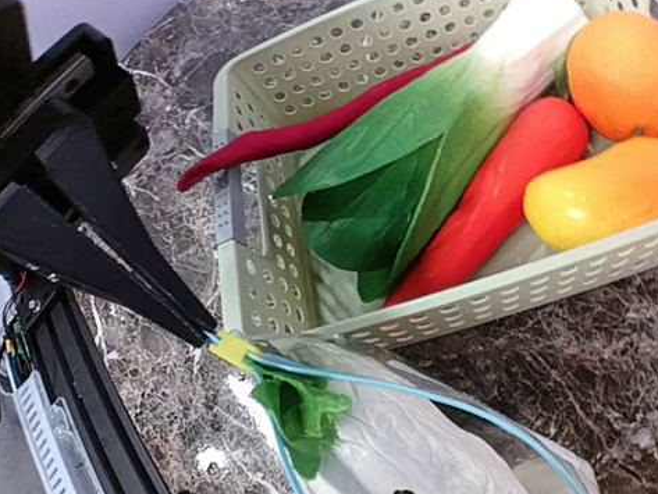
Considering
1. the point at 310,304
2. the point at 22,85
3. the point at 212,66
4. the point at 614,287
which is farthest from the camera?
the point at 212,66

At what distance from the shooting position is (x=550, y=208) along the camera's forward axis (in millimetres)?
220

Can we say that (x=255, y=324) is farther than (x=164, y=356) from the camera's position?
No

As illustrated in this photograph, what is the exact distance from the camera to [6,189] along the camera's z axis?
115 millimetres

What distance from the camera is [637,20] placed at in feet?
0.652

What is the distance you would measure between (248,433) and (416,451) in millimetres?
181

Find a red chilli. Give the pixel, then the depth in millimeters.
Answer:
(495, 195), 247 millimeters

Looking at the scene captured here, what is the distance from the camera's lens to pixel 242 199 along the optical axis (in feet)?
0.881

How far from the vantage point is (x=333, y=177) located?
24.5 cm

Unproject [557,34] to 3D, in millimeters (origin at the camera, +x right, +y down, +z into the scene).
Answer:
(142, -132, 253)

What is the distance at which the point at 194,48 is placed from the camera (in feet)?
1.636

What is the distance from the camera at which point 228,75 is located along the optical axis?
0.307 m

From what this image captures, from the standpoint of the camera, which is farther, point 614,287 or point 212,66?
point 212,66

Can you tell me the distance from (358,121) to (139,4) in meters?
0.464

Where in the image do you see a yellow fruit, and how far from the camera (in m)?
(621, 188), 0.200 m

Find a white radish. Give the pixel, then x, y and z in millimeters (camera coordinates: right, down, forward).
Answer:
(447, 473), at (37, 69, 133)

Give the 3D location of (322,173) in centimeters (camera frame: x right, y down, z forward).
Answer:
(-0.4, -3.9, 25.1)

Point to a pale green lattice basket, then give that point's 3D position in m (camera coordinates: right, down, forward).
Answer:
[266,237], at (-0.037, -0.006, 0.278)

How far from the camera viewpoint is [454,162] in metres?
0.238

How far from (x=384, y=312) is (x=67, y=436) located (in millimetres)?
315

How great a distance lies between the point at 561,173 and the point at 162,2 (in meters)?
0.566
